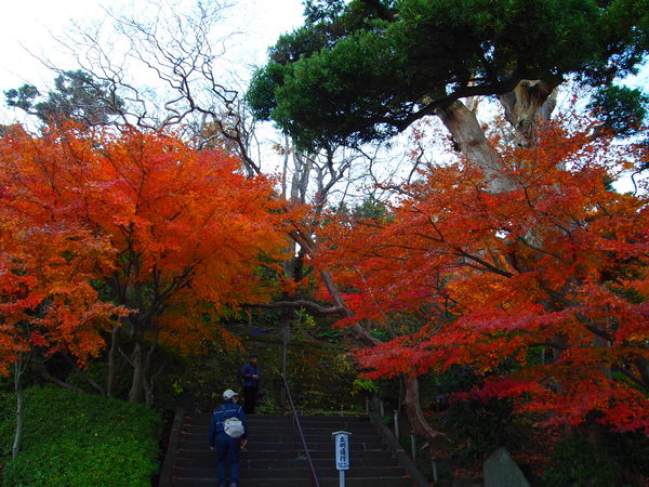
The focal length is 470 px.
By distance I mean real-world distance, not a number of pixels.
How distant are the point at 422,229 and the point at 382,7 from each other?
6.44m

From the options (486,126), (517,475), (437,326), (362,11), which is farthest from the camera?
(486,126)

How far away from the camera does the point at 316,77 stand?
9.91 m

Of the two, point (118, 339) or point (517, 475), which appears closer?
point (517, 475)

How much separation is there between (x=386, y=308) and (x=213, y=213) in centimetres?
444

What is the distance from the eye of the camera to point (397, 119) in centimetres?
1080

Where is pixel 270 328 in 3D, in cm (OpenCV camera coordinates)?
(-197, 313, 1738)

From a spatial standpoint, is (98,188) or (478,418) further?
(478,418)

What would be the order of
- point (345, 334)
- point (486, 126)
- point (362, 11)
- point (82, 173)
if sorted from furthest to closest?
point (345, 334) > point (486, 126) > point (362, 11) > point (82, 173)

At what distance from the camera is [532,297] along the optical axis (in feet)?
26.5

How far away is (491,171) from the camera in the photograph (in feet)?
33.2

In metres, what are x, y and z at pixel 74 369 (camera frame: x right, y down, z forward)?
(-5.80, 2.92, 10.92)

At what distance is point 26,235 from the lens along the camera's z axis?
7215 mm

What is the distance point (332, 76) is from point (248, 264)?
426 cm

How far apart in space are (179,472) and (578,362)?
677 centimetres

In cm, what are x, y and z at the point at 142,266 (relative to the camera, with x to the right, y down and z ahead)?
(-357, 46, 925)

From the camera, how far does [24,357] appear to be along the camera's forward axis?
7.90 meters

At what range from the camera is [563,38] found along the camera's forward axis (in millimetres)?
8500

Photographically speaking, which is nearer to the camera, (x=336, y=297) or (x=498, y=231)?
(x=498, y=231)

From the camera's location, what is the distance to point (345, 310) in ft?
35.5

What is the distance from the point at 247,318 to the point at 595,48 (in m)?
13.3

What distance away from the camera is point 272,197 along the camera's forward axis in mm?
11070

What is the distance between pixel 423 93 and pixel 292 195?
8222 millimetres
